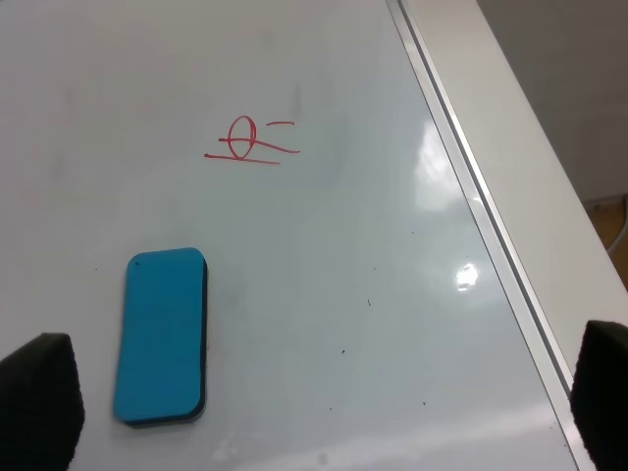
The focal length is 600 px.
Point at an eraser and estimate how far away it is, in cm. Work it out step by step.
Position in the image: (162, 335)
Edges: (122, 336), (206, 338)
Size in pixels = sqrt((206 - 122)^2 + (338 - 336)^2) = 84 px
Actual size ≈ 5.2 cm
Distance = focal length * actual size / size in pixels = 600 * 5.2 / 84 = 37.1 cm
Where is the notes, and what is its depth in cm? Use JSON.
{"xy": [250, 140], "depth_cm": 48.7}
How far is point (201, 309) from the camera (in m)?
0.382
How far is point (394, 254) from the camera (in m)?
0.414
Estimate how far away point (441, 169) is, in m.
0.458
